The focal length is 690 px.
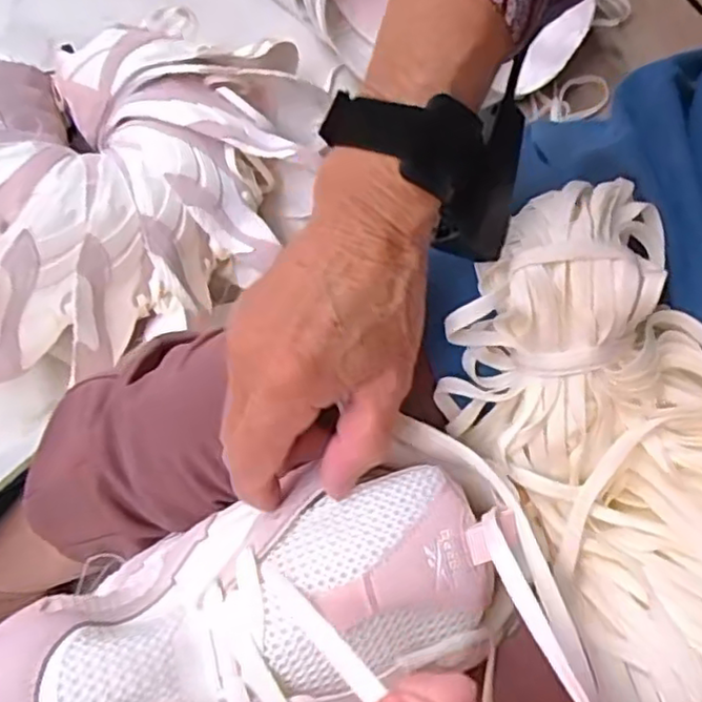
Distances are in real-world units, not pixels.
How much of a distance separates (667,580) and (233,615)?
183mm

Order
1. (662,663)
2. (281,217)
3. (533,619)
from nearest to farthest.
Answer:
(533,619), (662,663), (281,217)

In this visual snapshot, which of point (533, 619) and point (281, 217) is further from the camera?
point (281, 217)

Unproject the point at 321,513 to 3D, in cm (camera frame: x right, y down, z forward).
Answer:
(-1.1, 6.7, 29.5)

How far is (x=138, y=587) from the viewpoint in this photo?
322mm

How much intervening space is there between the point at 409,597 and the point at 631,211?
0.659 feet

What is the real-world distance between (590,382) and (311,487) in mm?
133

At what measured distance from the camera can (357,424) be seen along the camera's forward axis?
276mm

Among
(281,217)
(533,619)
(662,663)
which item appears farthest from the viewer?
(281,217)

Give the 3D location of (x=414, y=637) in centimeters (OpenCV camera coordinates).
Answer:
(2.7, 11.5, 28.5)

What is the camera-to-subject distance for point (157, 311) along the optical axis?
688 millimetres

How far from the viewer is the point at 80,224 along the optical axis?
62.9 centimetres

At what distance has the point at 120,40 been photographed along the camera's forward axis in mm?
688

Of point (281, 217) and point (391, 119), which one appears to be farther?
point (281, 217)

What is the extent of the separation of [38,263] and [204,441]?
1.203 feet

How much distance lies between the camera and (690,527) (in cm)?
30.0

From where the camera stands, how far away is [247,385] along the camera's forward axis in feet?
0.88

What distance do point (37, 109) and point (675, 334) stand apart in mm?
648

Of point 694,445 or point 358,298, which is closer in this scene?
point 358,298

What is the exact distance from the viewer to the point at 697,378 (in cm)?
31.6

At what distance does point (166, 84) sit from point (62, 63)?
0.12 m

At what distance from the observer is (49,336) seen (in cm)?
66.4

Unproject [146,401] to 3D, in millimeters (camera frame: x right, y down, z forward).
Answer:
(-98, 24, 350)
